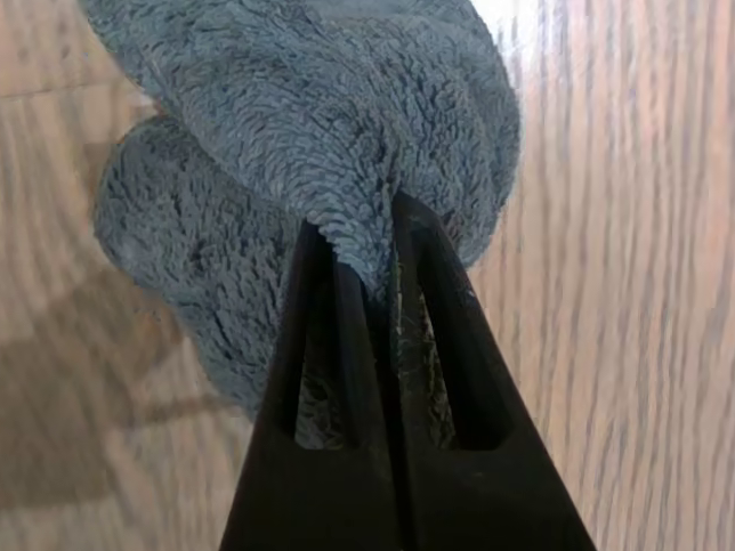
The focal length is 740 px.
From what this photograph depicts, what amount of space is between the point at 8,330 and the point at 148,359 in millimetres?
46

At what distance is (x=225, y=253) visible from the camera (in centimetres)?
17.3

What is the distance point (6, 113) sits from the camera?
208 millimetres

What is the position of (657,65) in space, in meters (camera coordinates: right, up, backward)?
(0.094, 0.069, -0.246)

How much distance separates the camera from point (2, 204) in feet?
0.712

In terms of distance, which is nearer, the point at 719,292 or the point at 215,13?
the point at 215,13

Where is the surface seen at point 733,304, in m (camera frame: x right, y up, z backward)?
(0.133, -0.010, -0.281)

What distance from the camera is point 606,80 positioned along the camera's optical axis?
24.4 centimetres

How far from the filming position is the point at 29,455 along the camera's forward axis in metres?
0.247

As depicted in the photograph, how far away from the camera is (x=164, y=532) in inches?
10.57

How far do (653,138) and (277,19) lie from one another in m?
0.152

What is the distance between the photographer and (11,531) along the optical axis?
0.256 m

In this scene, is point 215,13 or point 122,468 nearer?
point 215,13

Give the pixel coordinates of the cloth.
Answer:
[295,95]

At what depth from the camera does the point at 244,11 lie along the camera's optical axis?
157mm

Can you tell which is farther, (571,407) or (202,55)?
(571,407)

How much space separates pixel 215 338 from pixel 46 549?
142 mm
